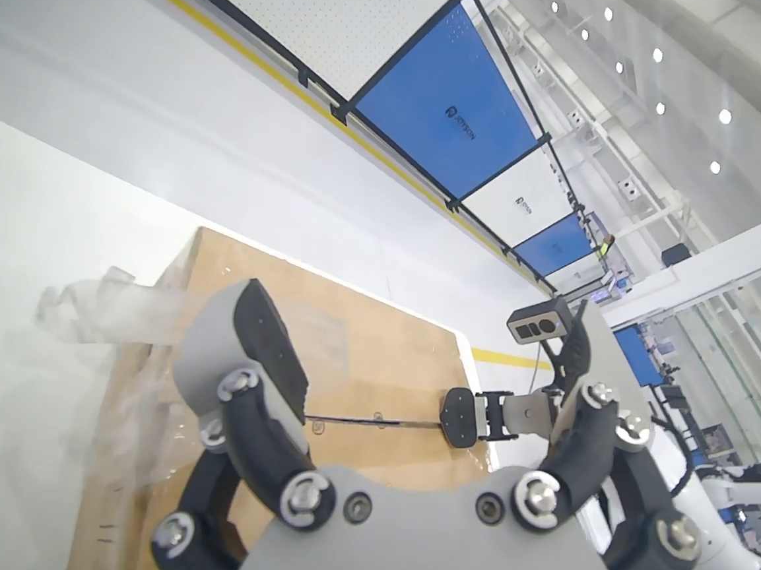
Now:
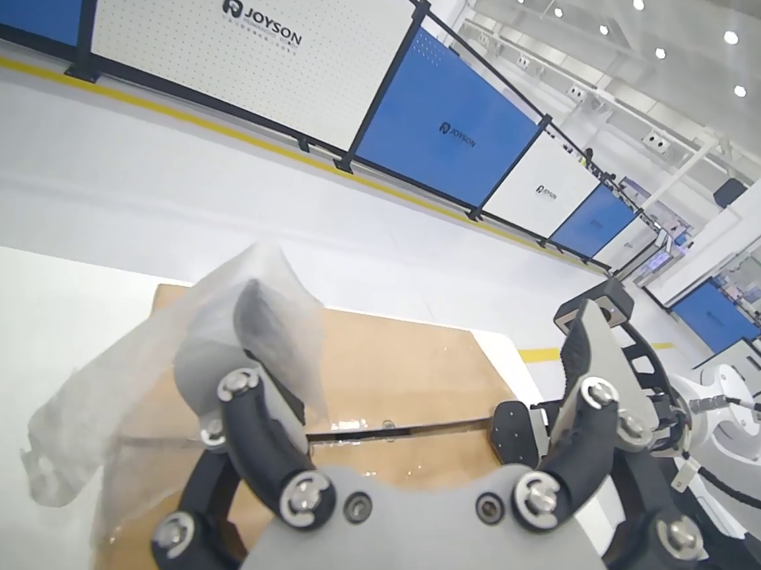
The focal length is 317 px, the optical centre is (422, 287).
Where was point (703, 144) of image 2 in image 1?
[669, 205]
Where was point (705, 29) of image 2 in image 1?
[707, 101]
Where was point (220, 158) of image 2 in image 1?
[211, 63]
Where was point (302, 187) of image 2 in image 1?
[292, 124]
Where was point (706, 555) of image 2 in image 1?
hidden
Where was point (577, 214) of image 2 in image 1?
[543, 233]
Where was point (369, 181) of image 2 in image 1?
[360, 138]
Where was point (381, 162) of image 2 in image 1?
[378, 124]
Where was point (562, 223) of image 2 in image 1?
[528, 238]
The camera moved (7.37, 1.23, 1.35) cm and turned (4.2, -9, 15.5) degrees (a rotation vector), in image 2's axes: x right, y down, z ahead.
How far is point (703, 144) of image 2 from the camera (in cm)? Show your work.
In image 1: (669, 205)
Lens distortion: too large to triangulate
Depth by eye ≈ 480.2 cm
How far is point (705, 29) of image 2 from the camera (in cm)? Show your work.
In image 1: (707, 101)
Lens distortion: too large to triangulate
Depth by eye ≈ 381.3 cm
